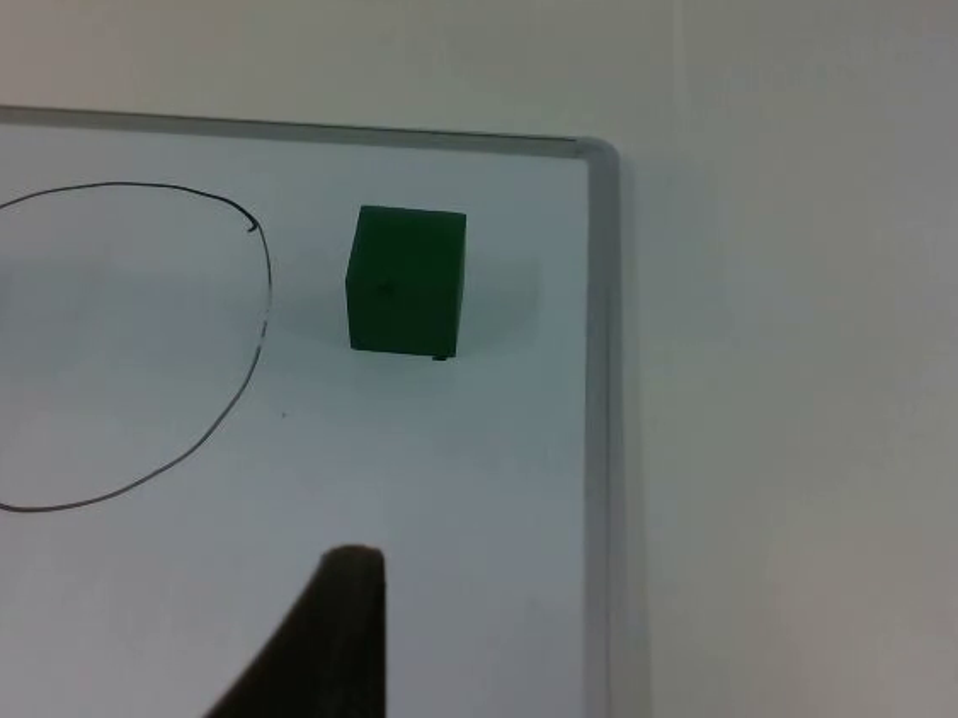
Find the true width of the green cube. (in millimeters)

50 millimeters

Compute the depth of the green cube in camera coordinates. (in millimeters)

Close to 456 millimeters.

